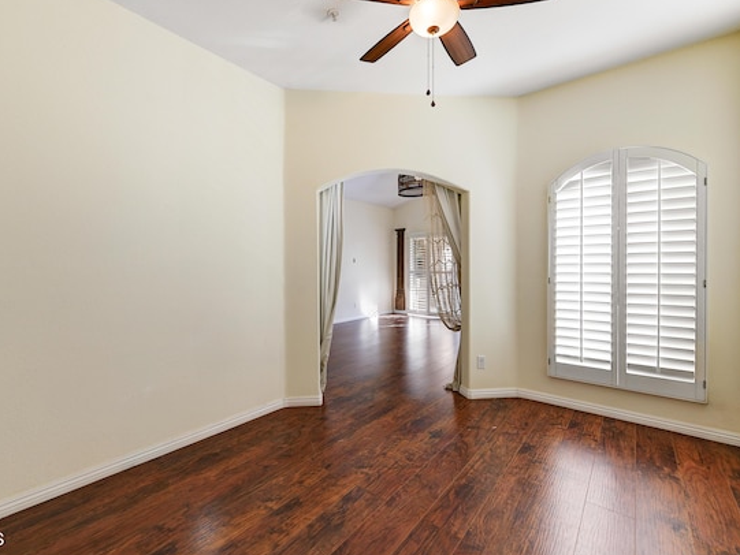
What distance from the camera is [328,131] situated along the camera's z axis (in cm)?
336

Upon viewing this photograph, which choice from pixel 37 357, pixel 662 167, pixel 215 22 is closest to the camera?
pixel 37 357

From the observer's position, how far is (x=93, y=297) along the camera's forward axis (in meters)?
2.11

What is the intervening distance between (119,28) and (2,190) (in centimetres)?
128

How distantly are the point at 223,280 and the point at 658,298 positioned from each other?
344cm

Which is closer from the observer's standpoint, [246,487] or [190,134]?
[246,487]

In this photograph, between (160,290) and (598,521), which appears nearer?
(598,521)

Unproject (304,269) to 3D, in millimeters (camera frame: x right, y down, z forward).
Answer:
(-638, -74, 3387)

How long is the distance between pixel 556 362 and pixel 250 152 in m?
3.35

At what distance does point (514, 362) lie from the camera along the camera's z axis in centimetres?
373

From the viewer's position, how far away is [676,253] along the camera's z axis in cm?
293

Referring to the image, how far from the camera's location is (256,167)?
312 centimetres

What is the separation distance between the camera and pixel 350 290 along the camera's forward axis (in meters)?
9.17

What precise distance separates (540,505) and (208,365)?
93.8 inches

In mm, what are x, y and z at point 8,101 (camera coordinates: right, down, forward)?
(-1929, -938, 1771)

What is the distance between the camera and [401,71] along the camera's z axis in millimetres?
3045

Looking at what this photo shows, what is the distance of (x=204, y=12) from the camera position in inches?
90.0

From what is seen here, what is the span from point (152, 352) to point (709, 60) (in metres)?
4.51

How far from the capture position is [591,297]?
328 cm

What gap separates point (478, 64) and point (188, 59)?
2.27m

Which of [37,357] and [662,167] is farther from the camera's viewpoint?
[662,167]

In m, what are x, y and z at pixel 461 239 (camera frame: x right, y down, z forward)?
(0.91, -0.38, 3.74)

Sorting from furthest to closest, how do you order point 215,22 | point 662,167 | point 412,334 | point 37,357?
point 412,334 → point 662,167 → point 215,22 → point 37,357
